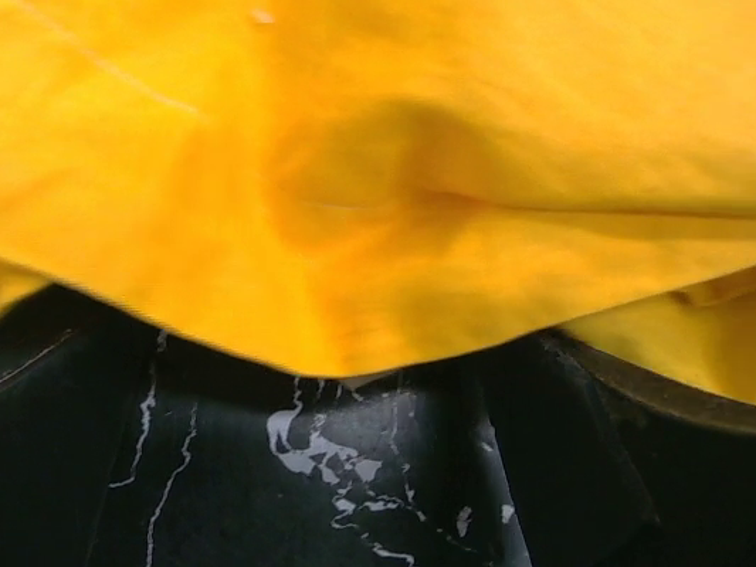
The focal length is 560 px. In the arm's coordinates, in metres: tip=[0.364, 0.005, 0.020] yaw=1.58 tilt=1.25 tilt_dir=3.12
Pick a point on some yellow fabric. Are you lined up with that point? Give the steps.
Yellow fabric: at (334, 135)
Where the gripper would land if lowered vertically: (306, 312)
Offset right in the image ~ 0.002 m
Offset up in the image ~ 0.027 m
Image right, in the arm's axes = (cos(yaw), sin(yaw)) = (cos(1.58), sin(1.58)) = (-0.009, 1.000)
Image up, in the arm's axes = (-sin(yaw), cos(yaw)) = (-1.000, -0.009)
Move = offset right * image right + offset up * image up = 0.002 * (-0.009, 1.000) + 0.027 * (-1.000, -0.009) = (-0.027, 0.002) m
Goal = tip + move = (0.364, 0.005) + (-0.027, 0.002) = (0.337, 0.007) m
Length of the move = sqrt((-0.027)**2 + 0.002**2) = 0.027 m
Lined up (within 0.02 m)? 0.027 >= 0.02, so no
